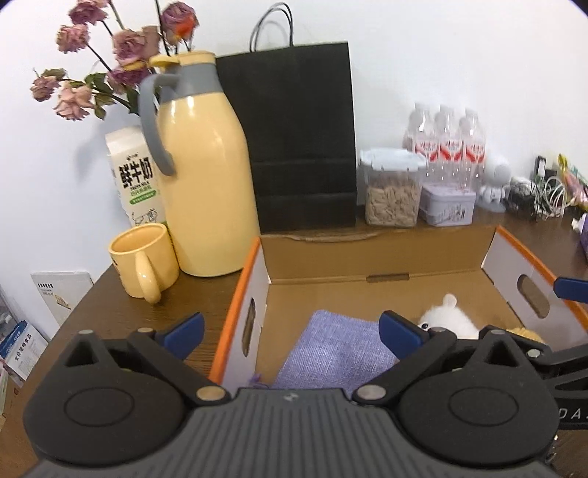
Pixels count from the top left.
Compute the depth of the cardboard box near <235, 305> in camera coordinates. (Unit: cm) It's 21.7 cm away.
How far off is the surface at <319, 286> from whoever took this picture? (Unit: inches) Depth: 13.4 in.
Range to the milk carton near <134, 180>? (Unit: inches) The camera is 15.8 in from the milk carton near <134, 180>.
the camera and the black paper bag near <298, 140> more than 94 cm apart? no
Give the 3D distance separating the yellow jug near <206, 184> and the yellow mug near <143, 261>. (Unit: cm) 12.5 cm
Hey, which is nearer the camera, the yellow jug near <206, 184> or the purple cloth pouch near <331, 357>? The purple cloth pouch, I think.
